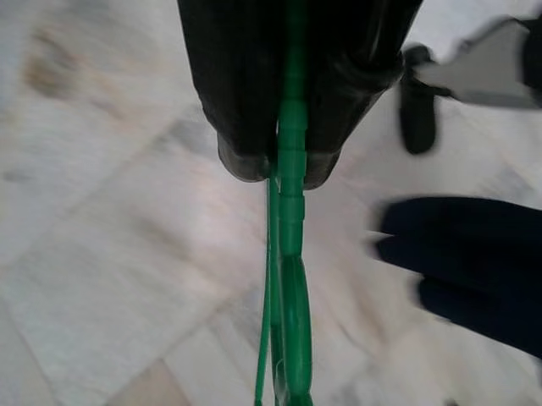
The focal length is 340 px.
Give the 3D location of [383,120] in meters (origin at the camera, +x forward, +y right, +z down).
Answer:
(0.628, 0.210, -0.166)

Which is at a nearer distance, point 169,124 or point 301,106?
point 301,106

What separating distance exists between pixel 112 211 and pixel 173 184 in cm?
13.4

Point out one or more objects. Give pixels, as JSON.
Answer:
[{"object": "green plastic hanger", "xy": [289, 280]}]

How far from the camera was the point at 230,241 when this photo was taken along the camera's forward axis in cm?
64.8

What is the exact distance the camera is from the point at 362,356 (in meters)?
0.66

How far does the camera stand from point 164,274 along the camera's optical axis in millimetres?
660

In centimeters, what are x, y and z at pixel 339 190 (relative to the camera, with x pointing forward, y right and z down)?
(63.2, 12.8, -3.5)

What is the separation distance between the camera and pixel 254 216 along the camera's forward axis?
0.64m

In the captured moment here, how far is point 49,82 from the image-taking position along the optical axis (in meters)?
0.64

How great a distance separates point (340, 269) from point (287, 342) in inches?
23.49

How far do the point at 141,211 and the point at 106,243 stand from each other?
0.320 feet

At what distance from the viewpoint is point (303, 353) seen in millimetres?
66

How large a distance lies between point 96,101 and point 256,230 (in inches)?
15.47

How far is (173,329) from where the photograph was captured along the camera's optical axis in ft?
2.19

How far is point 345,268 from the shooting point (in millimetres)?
642
